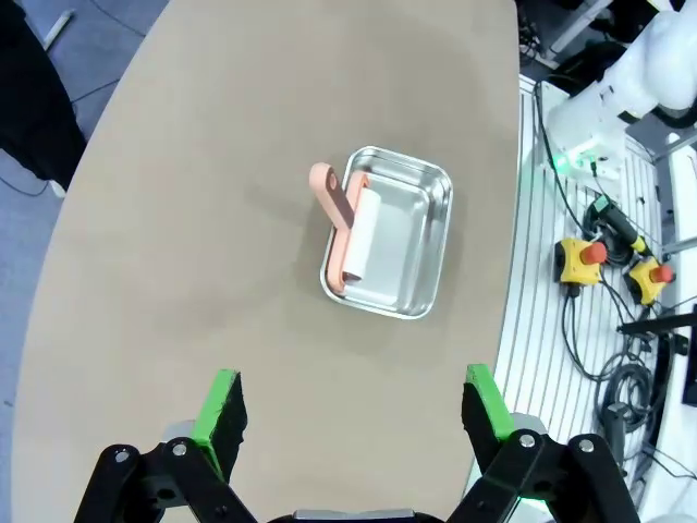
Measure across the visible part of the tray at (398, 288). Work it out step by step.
Physical size ~ 18.6 cm
Edge pixels: (371, 310), (409, 157)
Size in the image = sqrt((409 - 371)**2 + (310 - 157)**2) = 158 px
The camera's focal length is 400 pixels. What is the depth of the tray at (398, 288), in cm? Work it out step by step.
Distance from the camera = focal length * physical size / size in the image = 400 * 18.6 / 158 = 47.1 cm
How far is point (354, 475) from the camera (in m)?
0.424
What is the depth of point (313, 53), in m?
0.515
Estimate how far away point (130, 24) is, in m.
1.447
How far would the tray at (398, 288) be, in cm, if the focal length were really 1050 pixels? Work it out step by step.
Distance from the camera = focal length * physical size / size in the image = 1050 * 18.6 / 158 = 123.6 cm
